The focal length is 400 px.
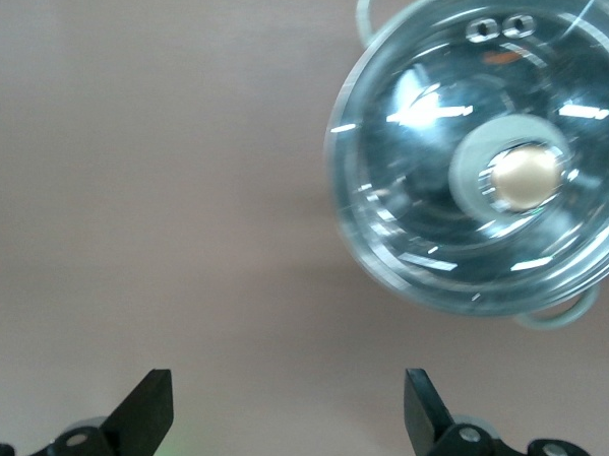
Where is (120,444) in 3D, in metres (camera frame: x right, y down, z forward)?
(-0.053, 0.063, 0.114)

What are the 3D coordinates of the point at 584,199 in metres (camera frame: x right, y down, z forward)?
(0.212, -0.022, 0.291)

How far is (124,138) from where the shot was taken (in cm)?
44.2

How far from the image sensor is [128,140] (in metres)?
0.442

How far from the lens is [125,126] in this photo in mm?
438

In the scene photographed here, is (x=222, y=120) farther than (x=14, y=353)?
No

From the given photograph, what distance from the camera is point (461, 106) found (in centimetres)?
31.4

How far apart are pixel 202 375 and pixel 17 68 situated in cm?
42.1

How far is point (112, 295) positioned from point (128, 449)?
0.435 metres

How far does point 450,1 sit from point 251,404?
0.506 meters

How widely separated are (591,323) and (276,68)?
45.2 centimetres

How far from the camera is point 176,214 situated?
46.3 centimetres

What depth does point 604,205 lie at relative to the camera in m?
0.283

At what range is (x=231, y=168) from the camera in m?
0.438

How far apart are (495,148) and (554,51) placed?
0.372 ft

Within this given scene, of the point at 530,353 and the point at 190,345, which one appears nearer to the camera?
the point at 530,353

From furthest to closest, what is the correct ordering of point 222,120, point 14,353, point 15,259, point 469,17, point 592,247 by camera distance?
point 14,353, point 15,259, point 222,120, point 592,247, point 469,17

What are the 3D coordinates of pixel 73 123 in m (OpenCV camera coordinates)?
(-0.258, -0.117, 0.444)

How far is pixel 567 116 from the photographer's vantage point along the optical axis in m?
0.293

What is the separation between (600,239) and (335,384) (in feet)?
1.135

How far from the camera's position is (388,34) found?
0.825 feet

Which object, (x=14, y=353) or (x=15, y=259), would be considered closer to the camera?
(x=15, y=259)

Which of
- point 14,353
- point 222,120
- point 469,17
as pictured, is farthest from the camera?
point 14,353
